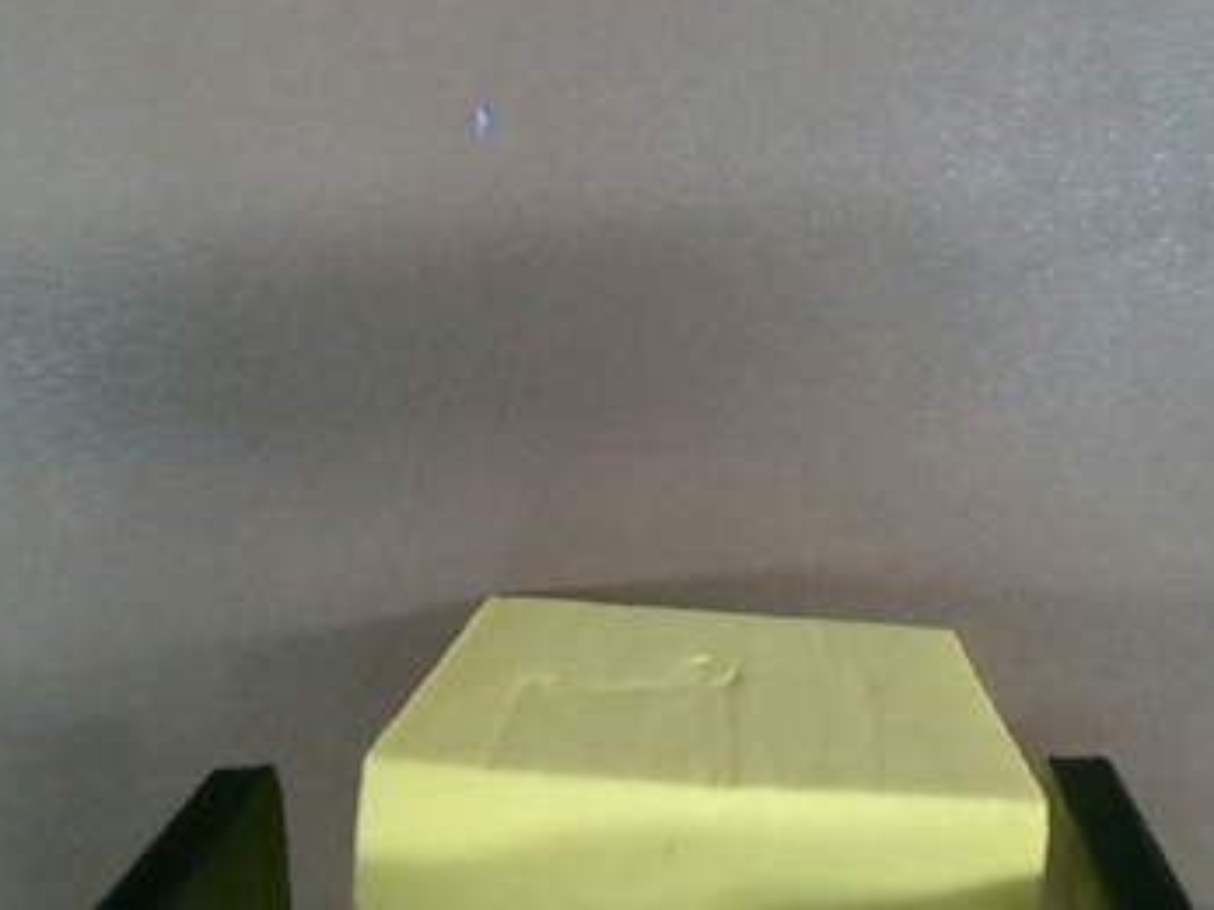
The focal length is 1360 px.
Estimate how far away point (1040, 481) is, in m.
0.18
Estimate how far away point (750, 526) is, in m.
0.18
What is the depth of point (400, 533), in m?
0.18
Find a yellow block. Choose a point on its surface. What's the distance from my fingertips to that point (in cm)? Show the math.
Where the fingertips would meet: at (664, 793), depth ~ 16.4 cm
Yellow block: at (701, 869), depth ~ 11.8 cm
Ahead = object depth - fingertip depth = 11.8 - 16.4 = -4.6 cm
Right of the fingertips ~ 0.6 cm
Down from the fingertips ~ -1.0 cm
Total distance = sqrt(ahead**2 + right**2 + down**2) = sqrt((-4.6)**2 + 0.6**2 + (-1.0)**2) = 4.7 cm
